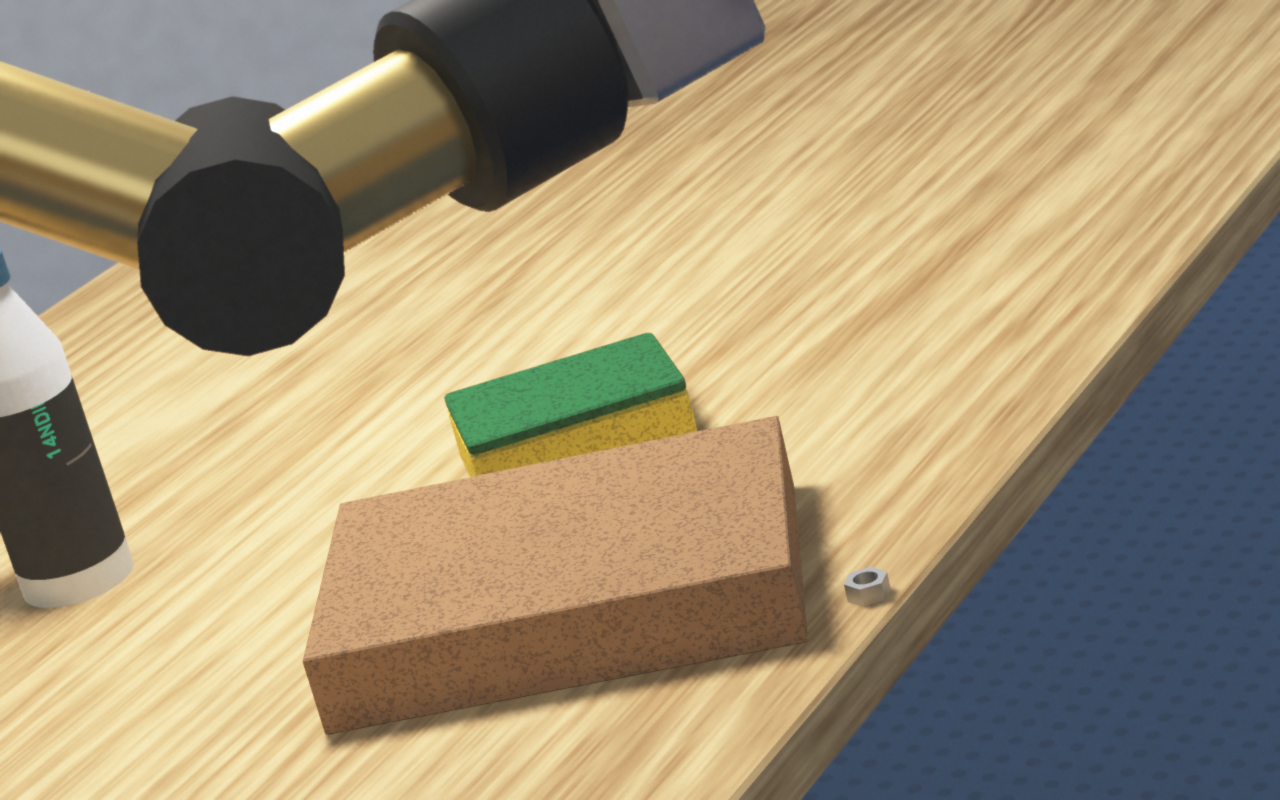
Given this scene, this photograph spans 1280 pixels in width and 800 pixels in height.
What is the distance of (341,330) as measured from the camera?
1585mm

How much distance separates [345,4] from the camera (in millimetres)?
3495

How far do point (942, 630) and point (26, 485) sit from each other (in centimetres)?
182.6

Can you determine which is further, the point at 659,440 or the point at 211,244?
the point at 659,440

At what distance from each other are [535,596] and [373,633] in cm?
6.7

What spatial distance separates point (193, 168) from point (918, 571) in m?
0.462

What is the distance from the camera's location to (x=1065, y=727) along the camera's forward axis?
280.7 cm

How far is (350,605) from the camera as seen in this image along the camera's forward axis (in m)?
1.194

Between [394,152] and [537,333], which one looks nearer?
[394,152]

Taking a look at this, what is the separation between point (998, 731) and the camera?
282.7 cm

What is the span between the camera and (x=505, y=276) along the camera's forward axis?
1.604 meters

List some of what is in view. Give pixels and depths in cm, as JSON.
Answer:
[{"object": "nut", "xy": [867, 586], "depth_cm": 116.7}]

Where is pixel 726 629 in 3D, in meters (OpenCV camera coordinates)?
(0.034, 0.091, 1.152)

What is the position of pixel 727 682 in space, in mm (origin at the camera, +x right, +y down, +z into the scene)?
(34, 111, 1140)

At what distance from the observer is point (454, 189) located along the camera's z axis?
88.2cm

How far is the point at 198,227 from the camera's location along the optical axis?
32.31 inches

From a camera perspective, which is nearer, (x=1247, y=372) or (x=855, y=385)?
(x=855, y=385)

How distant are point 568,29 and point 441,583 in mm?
382
